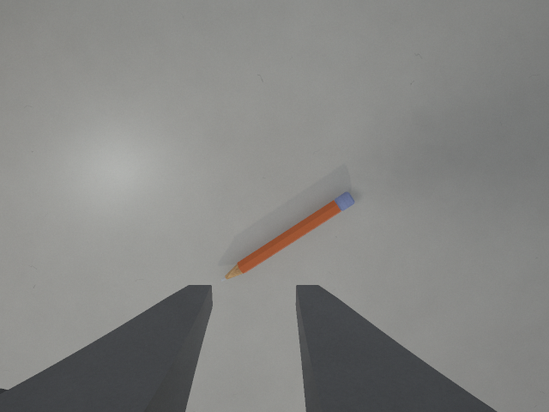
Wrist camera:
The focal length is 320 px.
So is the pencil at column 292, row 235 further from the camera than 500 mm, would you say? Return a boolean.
False
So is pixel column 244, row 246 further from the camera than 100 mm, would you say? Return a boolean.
True
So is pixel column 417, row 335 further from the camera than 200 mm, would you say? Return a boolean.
True
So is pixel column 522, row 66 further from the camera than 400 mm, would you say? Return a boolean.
False
